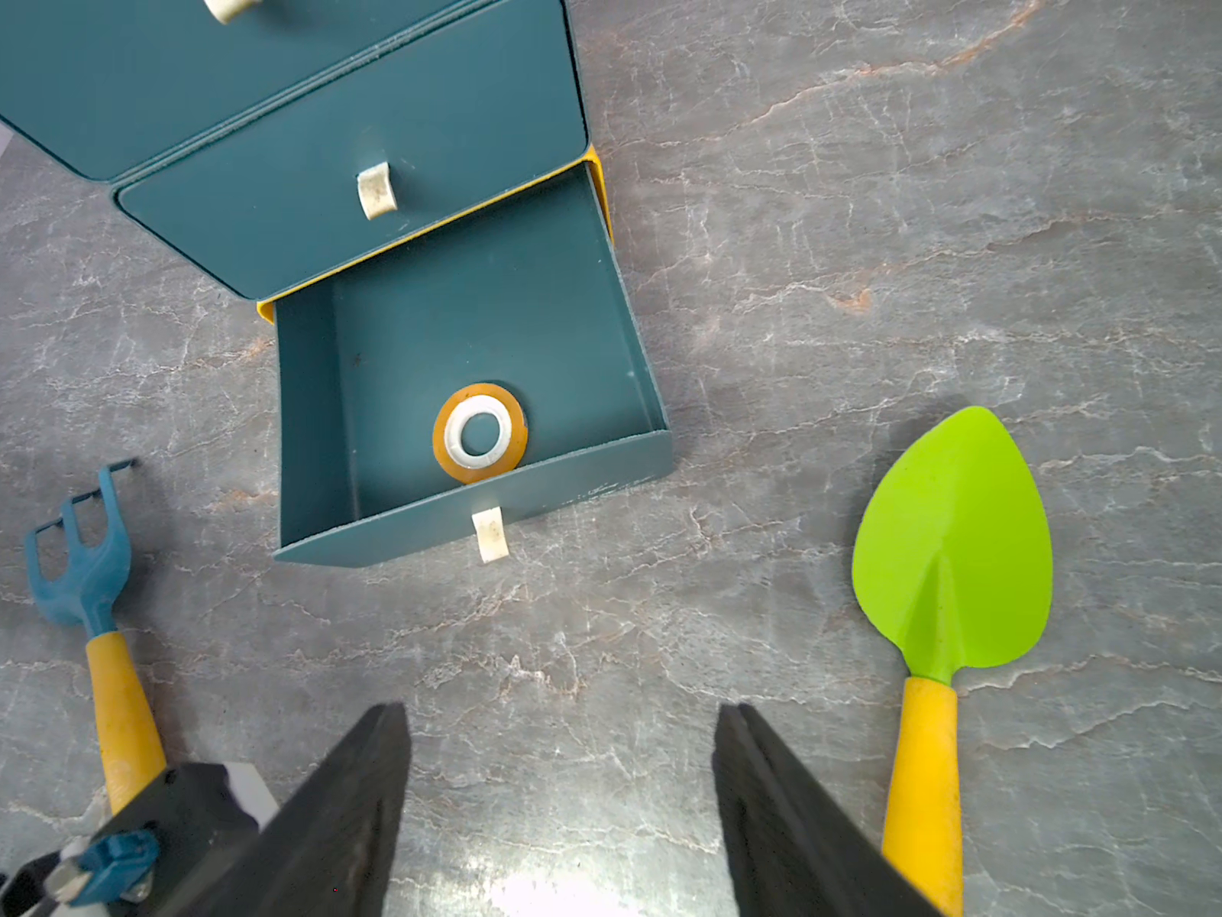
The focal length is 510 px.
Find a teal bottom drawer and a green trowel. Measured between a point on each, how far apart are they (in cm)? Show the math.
Teal bottom drawer: pixel (498, 300), depth: about 31.9 cm
Green trowel: pixel (951, 555), depth: about 22.1 cm
Difference in the image plane: about 24.2 cm
Depth difference = 31.9 - 22.1 = 9.8 cm
Straight-line distance = sqrt(difference in the image plane^2 + depth difference^2) = sqrt(24.2^2 + 9.8^2) = 26.1 cm
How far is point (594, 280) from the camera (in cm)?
30.7
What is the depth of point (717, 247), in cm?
29.9
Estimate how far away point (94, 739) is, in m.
0.297
